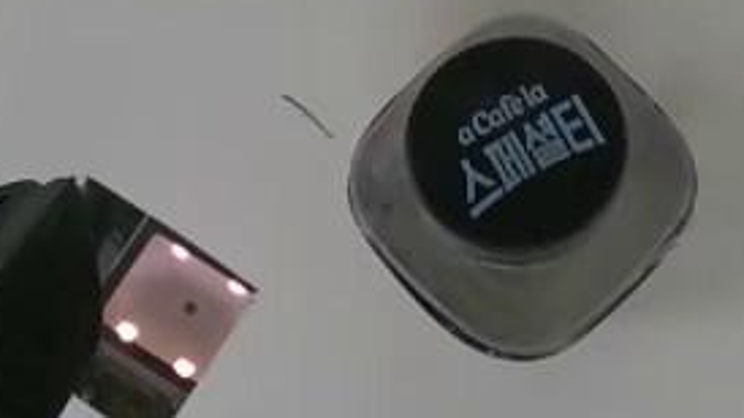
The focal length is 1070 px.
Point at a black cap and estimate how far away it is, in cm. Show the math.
Pixel: (514, 137)
Opposite edges: (405, 145), (625, 145)
Apparent size = 625 - 405 = 220 px
True size ~ 3.8 cm
Depth = focal length * true size / apparent size = 1070 * 3.8 / 220 = 18.5 cm
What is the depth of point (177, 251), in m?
0.35
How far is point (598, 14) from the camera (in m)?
0.36
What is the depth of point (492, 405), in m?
0.34
